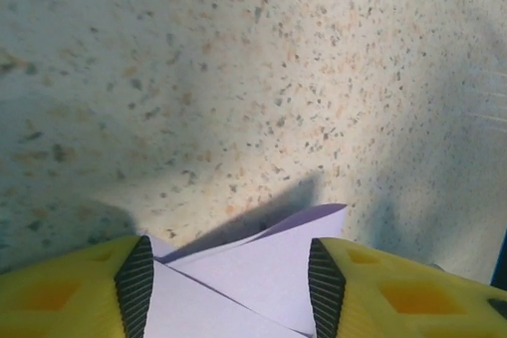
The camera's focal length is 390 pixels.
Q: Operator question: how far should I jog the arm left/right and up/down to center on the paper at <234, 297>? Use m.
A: right: 0.00, down: 0.04
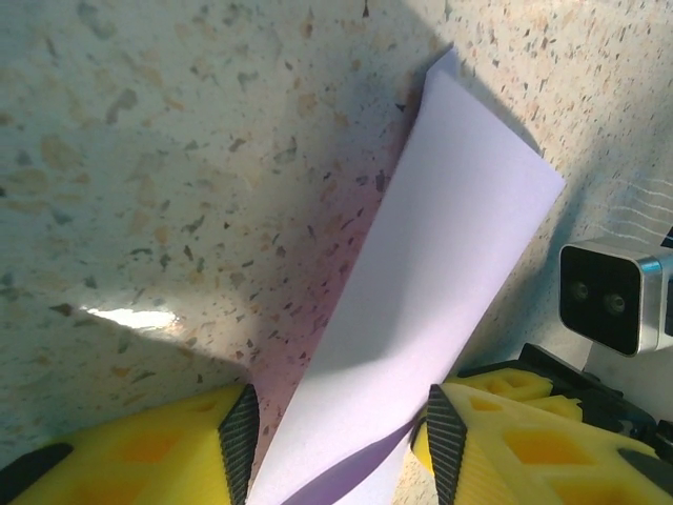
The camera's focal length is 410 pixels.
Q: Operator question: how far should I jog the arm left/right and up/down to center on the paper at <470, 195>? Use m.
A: right: 0.04, up: 0.03
